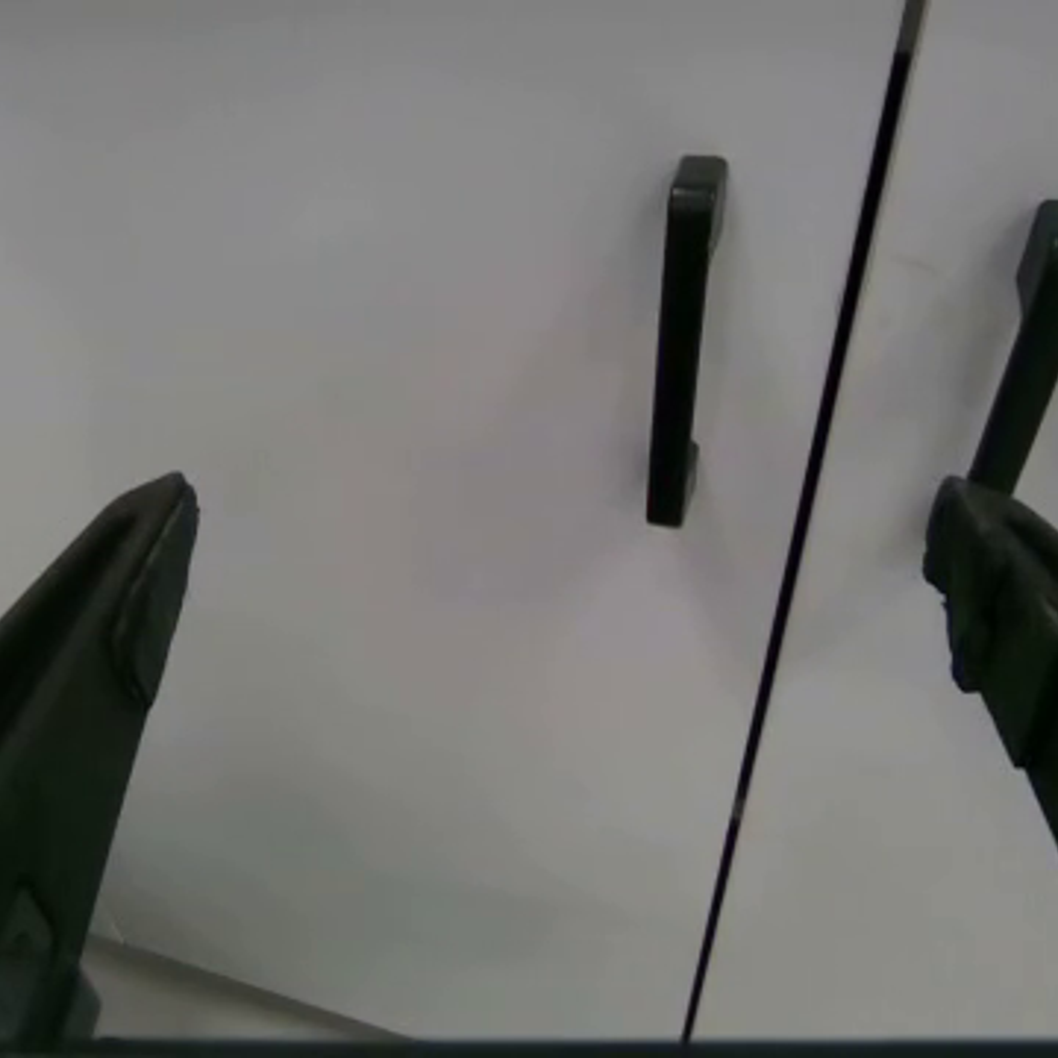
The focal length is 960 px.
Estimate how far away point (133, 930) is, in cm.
65.7
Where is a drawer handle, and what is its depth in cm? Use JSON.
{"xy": [697, 192], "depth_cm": 21.5}
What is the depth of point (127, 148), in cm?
27.4
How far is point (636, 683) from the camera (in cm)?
35.3
